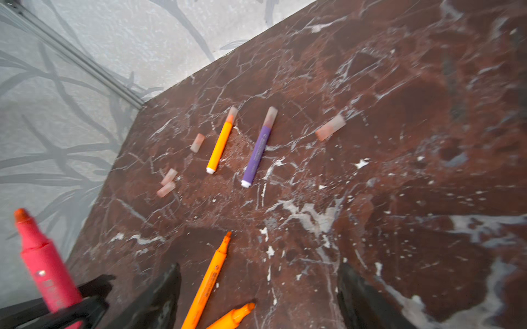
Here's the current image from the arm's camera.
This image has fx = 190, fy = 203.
**Question:** How far forward of the tool tip is the purple pen located at (271,113), along the tool axis (cm)? A rough figure will do. Digits only.
**Answer:** 25

**Question:** What distance separates the orange pen located at (227,126) from the camera (cm)? A rough figure will do. Digits only.
**Answer:** 36

**Question:** For the purple pen located at (271,113), what's the left/right correction for the gripper (cm)? A rough figure will do.
**Answer:** 3 right

**Question:** Please say whether the orange pen located at (227,126) lies to the right of the robot's hand.
**Answer:** no

